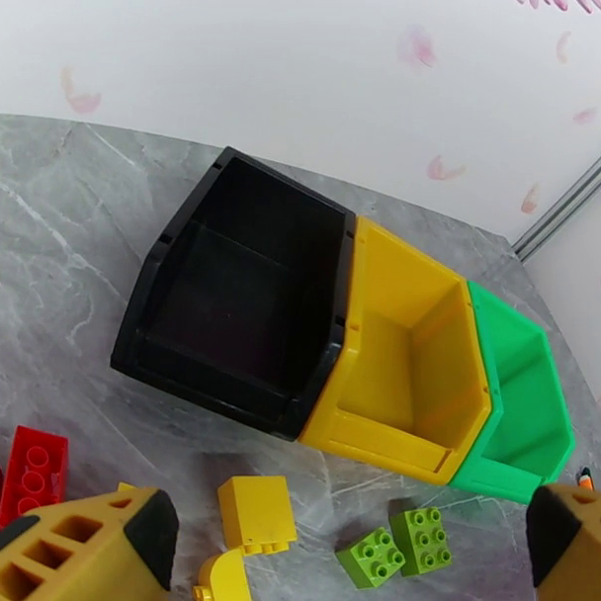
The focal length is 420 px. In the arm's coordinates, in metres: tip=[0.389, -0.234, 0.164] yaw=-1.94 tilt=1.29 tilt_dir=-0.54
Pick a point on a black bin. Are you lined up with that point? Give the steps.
Black bin: pixel (142, 326)
Going straight down, the gripper lands at: (220, 560)
Error right in the picture ~ -0.069 m
Error up in the picture ~ 0.109 m
Picture right, in the arm's axes = (cos(yaw), sin(yaw)) = (cos(-1.94), sin(-1.94)) = (-0.361, -0.933)
Picture up, in the arm's axes = (-sin(yaw), cos(yaw)) = (0.933, -0.361)
Move = error right * picture right + error up * picture up = -0.069 * (-0.361, -0.933) + 0.109 * (0.933, -0.361) = (0.127, 0.025) m
Goal = tip + move = (0.389, -0.234) + (0.127, 0.025) = (0.516, -0.209) m
Distance to move = sqrt(0.127**2 + 0.025**2) = 0.129 m
Lined up (within 0.02 m)? 0.129 >= 0.02, so no
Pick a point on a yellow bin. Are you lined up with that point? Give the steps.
Yellow bin: pixel (386, 439)
Going straight down, the gripper lands at: (220, 560)
Error right in the picture ~ 0.094 m
Error up in the picture ~ 0.092 m
Picture right, in the arm's axes = (cos(yaw), sin(yaw)) = (cos(-1.94), sin(-1.94)) = (-0.361, -0.933)
Picture up, in the arm's axes = (-sin(yaw), cos(yaw)) = (0.933, -0.361)
Move = error right * picture right + error up * picture up = 0.094 * (-0.361, -0.933) + 0.092 * (0.933, -0.361) = (0.052, -0.121) m
Goal = tip + move = (0.389, -0.234) + (0.052, -0.121) = (0.441, -0.355) m
Distance to move = sqrt(0.052**2 + (-0.121)**2) = 0.132 m
Lined up (within 0.02 m)? 0.132 >= 0.02, so no
